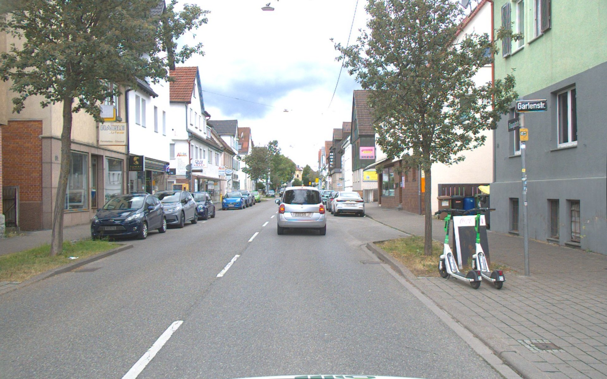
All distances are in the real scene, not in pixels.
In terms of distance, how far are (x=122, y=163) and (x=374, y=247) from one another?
1810 centimetres

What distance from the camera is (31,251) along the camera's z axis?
12.4 m

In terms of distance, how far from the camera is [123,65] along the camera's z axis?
1045 cm

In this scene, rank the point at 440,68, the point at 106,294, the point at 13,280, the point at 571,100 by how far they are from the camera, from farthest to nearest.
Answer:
the point at 571,100 → the point at 440,68 → the point at 13,280 → the point at 106,294

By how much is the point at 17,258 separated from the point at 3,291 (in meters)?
4.09

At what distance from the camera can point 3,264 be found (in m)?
10.7

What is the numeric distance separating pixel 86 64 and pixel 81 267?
4107mm

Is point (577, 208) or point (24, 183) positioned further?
point (24, 183)

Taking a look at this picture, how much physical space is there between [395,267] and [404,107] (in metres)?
3.95

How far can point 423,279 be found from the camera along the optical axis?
883 centimetres

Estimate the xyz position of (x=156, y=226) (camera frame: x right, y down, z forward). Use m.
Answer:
(-5.37, 1.35, 18.07)

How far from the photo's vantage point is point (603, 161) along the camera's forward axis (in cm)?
1120

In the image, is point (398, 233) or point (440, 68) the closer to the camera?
point (440, 68)

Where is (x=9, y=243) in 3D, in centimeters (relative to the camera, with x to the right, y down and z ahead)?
(-896, 162, 1530)

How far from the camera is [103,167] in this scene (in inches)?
951

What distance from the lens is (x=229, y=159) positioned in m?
68.1

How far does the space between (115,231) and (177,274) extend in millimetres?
7545

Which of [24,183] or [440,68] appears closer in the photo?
[440,68]

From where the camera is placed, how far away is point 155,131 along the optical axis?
1264 inches

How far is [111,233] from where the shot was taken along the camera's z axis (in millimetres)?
16199

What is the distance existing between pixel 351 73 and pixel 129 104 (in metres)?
18.7

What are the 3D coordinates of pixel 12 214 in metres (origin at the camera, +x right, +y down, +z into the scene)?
(-9.79, 0.90, 16.88)

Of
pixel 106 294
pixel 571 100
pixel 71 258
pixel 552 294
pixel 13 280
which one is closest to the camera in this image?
pixel 552 294
